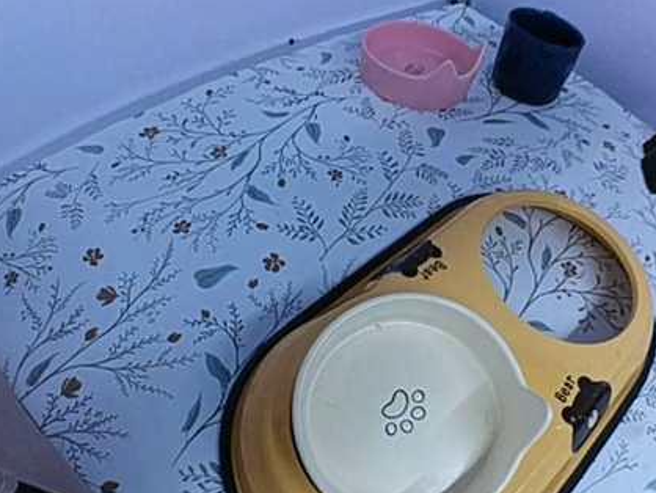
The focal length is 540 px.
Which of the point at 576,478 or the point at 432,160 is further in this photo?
the point at 432,160

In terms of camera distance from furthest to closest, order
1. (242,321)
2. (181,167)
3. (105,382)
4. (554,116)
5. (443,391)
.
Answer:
(554,116) → (181,167) → (242,321) → (105,382) → (443,391)

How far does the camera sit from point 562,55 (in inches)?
19.74

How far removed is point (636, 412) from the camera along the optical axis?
1.099 ft

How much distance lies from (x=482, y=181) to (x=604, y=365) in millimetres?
215

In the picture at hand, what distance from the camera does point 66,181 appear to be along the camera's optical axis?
43.6 centimetres

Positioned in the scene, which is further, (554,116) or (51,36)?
(554,116)

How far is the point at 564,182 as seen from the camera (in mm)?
485

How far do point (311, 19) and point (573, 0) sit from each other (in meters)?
0.352

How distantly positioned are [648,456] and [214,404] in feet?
1.005

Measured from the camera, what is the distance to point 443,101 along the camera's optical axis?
52.4 cm

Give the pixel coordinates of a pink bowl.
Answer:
[422,65]

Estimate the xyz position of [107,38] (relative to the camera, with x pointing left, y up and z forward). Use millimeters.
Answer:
(212, 198, 458)

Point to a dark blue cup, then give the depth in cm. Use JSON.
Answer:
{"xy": [537, 54], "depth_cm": 51.1}

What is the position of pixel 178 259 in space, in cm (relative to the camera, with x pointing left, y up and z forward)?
(11.3, -0.9, 39.2)

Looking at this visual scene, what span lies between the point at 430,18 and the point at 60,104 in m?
0.473

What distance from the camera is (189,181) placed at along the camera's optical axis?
444mm

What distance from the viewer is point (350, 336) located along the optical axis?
297mm

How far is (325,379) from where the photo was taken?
0.289 meters
